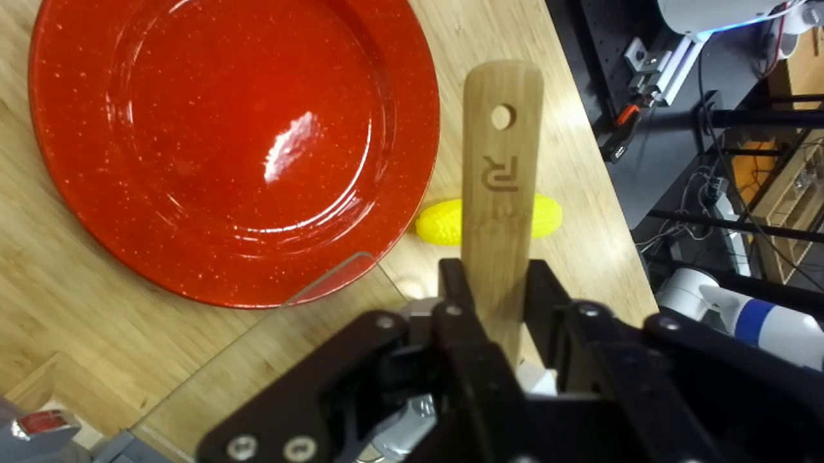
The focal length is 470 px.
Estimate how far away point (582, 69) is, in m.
0.634
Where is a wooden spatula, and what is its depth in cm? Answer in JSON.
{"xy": [500, 168], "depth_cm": 15.0}
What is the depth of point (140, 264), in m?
0.278
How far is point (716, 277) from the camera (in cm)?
136.5
